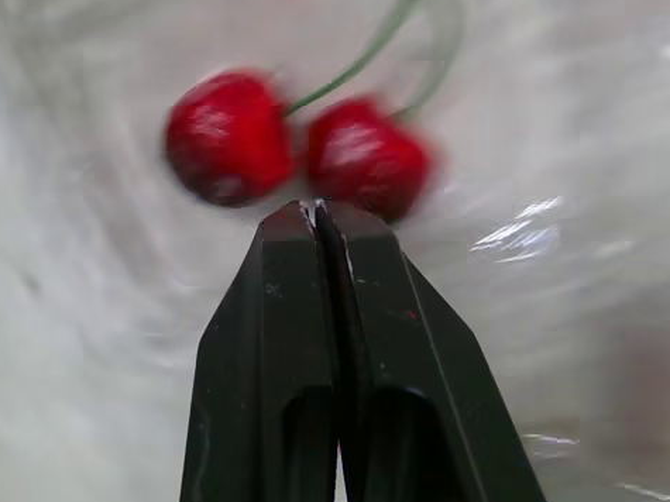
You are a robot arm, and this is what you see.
Question: Which way, right or left, is the wrong direction to pan the camera to centre the red cherry seen at (227,134)?
Answer: right

Question: If the picture stays fixed, which way must the frame move to put the red cherry seen at (227,134) in the centre, left or right?
Answer: left

